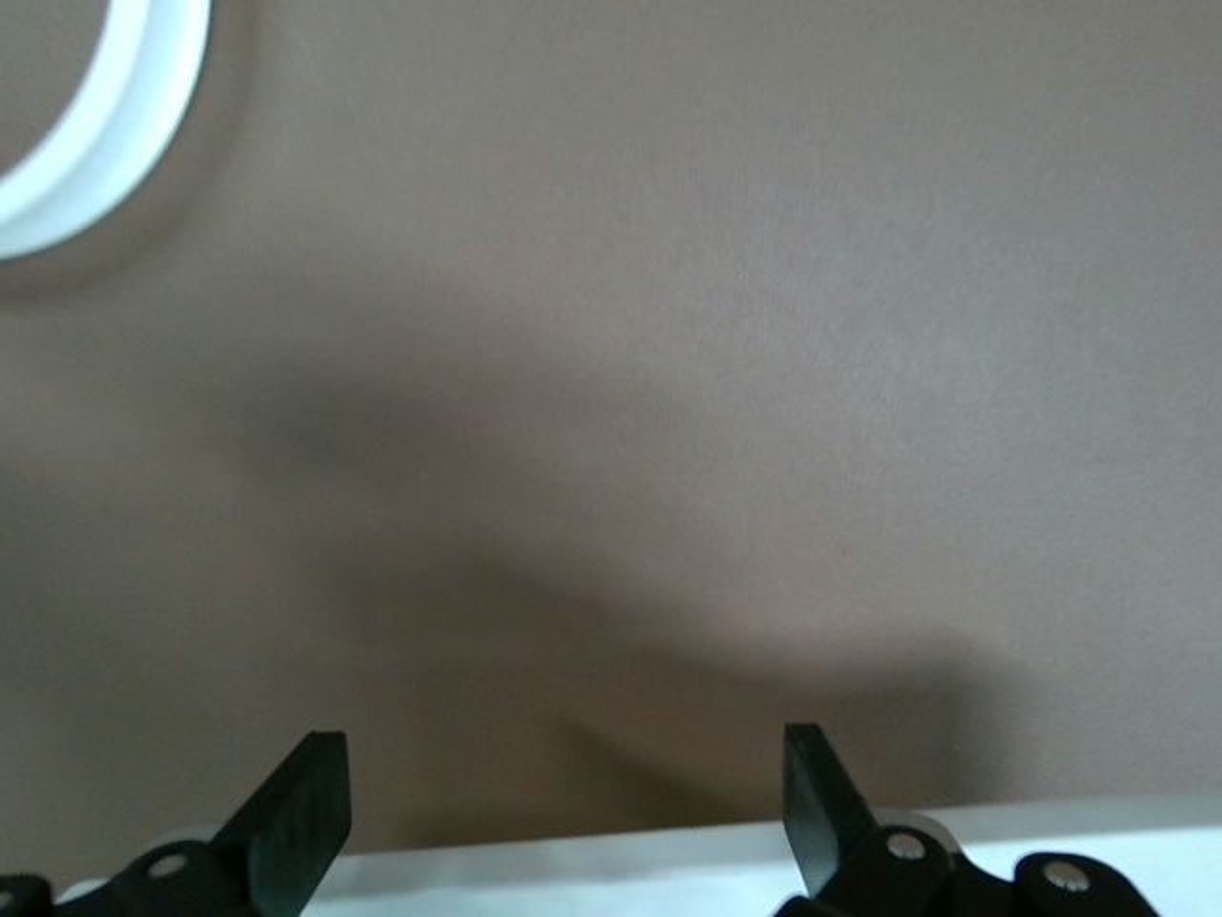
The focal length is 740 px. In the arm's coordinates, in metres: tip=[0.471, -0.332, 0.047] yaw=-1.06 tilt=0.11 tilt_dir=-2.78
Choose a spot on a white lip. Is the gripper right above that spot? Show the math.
White lip: at (125, 113)
Going straight down, the gripper lands at: (585, 638)
Offset right in the picture ≈ -0.108 m
Offset up in the picture ≈ 0.144 m
Picture right, in the arm's axes = (cos(yaw), sin(yaw)) = (cos(-1.06), sin(-1.06)) = (0.489, -0.872)
Picture up, in the arm's axes = (-sin(yaw), cos(yaw)) = (0.872, 0.489)
Move = offset right × picture right + offset up × picture up = -0.108 × (0.489, -0.872) + 0.144 × (0.872, 0.489) = (0.073, 0.165) m
New position = tip + move = (0.471, -0.332) + (0.073, 0.165) = (0.544, -0.167) m
Distance to move = √(0.073² + 0.165²) = 0.180 m
Lined up (within 0.02 m)? 0.180 ≥ 0.02, so no
